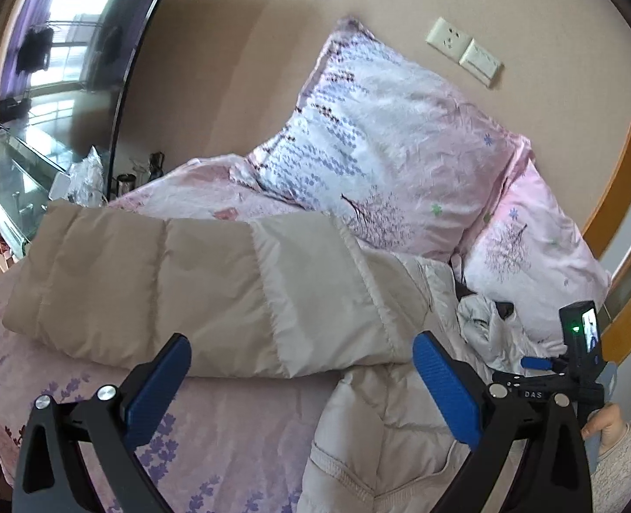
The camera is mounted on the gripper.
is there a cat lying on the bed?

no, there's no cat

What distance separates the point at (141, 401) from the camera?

Roughly 5.9 cm.

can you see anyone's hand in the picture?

yes, part of a hand shows at the right edge, holding a device.

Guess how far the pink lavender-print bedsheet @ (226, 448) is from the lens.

Roughly 13.9 cm.

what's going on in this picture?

a beige padded jacket is spread out on a bed with floral bedding and pillows, with black and blue grippers in the foreground and a hand holding a device at the right.

